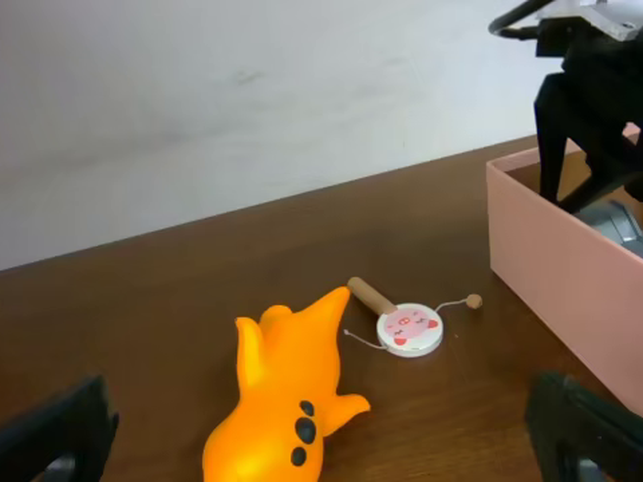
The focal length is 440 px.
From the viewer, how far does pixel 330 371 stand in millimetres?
279

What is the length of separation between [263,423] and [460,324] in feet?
0.58

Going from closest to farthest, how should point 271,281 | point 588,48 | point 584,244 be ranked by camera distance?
1. point 588,48
2. point 584,244
3. point 271,281

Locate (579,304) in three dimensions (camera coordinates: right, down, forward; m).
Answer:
(0.156, 0.039, 0.261)

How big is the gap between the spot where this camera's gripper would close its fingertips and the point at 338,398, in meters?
0.19

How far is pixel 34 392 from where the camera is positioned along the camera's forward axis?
38.7 centimetres

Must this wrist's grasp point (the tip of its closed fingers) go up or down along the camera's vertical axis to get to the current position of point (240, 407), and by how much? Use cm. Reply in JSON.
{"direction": "down", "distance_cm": 5.8}

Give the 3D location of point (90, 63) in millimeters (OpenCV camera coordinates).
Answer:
(-284, -218, 533)

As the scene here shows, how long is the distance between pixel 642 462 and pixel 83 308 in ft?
1.77

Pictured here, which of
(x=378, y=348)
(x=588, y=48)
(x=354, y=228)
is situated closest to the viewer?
(x=588, y=48)

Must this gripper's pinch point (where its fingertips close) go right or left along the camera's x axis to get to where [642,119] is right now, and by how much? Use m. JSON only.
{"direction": "right", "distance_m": 0.148}

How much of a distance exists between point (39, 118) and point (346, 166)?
406mm

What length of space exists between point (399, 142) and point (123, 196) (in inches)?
15.56

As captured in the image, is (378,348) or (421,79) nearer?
(378,348)

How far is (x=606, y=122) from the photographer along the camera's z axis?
0.21 m

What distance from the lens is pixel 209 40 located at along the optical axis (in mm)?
531

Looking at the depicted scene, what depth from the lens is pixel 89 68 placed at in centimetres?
53.5

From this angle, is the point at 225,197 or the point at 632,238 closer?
the point at 632,238

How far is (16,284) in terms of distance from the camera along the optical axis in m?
0.60

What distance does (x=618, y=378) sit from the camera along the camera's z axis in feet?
0.80

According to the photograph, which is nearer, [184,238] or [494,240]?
[494,240]

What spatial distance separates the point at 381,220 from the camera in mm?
504

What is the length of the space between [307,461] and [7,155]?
58.9 cm

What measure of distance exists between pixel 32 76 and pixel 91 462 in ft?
1.96

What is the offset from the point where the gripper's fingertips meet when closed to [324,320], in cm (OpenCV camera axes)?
(0.2, 1.9, 19.6)

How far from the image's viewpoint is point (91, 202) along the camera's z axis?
24.16 inches

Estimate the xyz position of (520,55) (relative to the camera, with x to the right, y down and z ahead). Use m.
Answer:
(0.261, -0.244, 0.565)
